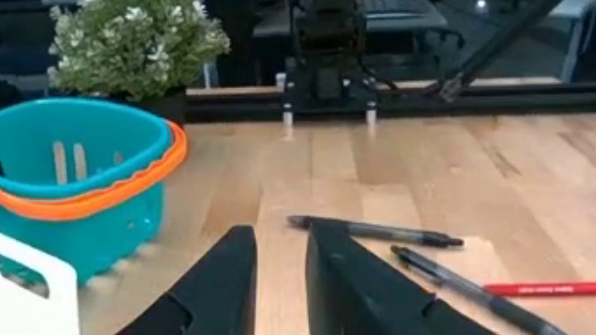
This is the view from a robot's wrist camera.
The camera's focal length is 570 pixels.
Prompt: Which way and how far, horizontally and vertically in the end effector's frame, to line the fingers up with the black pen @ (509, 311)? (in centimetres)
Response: 16.3 centimeters right, 15.9 centimeters down

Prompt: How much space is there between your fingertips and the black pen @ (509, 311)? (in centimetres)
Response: 30.5 centimeters

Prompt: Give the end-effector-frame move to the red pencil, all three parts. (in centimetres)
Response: 20.9 centimeters right, 15.9 centimeters down, 22.8 centimeters forward

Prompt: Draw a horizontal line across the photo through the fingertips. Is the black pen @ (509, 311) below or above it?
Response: below

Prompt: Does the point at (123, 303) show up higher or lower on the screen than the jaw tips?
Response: lower

